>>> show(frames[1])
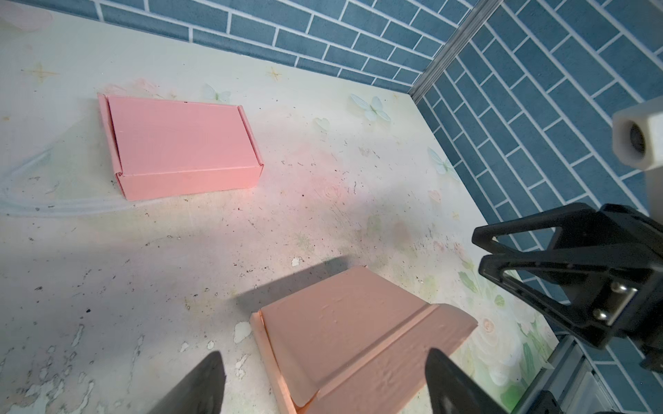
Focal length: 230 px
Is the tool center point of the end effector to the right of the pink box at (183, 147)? Yes.
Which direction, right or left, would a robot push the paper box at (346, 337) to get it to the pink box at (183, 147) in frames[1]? Left.
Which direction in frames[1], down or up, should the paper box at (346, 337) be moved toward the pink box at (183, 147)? Up.
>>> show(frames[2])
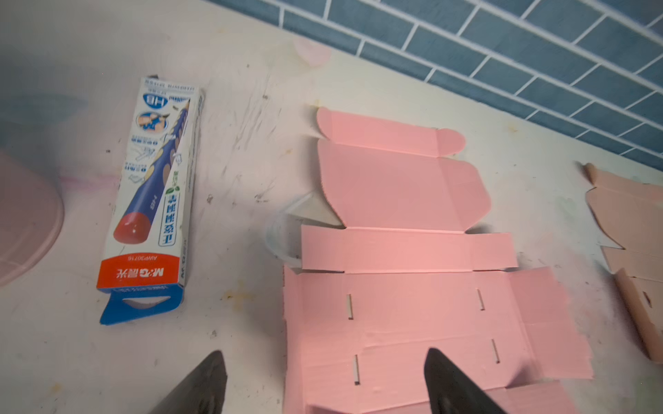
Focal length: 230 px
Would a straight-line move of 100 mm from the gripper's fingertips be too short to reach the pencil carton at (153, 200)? Yes.
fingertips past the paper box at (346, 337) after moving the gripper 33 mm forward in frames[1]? No.
